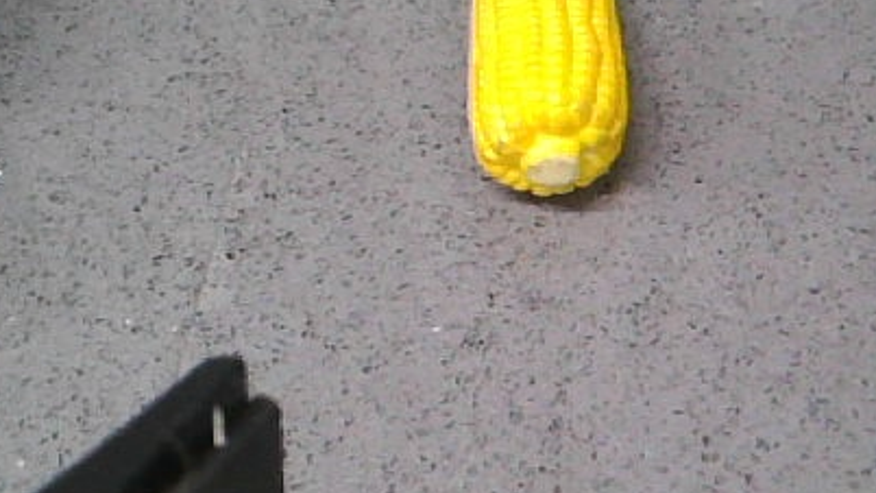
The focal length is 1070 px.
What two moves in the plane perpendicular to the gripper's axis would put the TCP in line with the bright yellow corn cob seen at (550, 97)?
Left: 0.006 m; down: 0.033 m.
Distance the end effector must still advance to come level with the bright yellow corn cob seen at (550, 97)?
Roughly 0.210 m.
